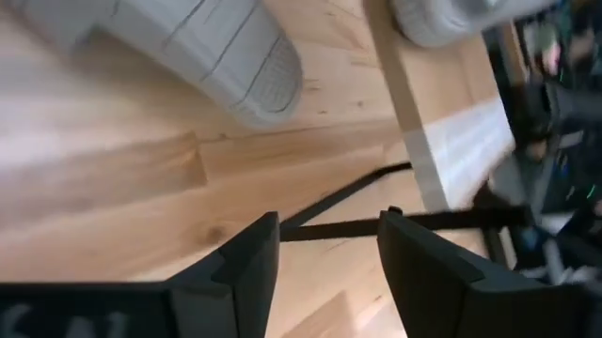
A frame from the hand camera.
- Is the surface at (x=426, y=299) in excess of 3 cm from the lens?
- yes
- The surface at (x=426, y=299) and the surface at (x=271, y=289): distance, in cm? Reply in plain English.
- It's about 4.2 cm.
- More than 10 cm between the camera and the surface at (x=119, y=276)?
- yes
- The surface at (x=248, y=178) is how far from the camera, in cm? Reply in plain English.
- The camera is 25.6 cm from the surface at (x=248, y=178).
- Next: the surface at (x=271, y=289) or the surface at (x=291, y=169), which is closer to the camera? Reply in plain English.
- It looks like the surface at (x=271, y=289) is nearer.
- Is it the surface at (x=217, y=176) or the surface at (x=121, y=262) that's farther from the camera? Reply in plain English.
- The surface at (x=217, y=176) is further away.
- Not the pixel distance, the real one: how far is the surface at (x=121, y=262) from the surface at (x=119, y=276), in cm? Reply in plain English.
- Straight line: 0.8 cm.
